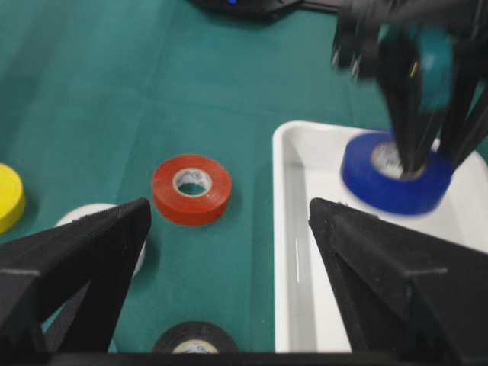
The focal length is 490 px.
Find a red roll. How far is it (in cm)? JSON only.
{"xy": [195, 210], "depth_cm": 43.5}
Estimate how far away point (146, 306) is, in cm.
38.8
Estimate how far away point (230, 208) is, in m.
0.465
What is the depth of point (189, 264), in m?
0.419
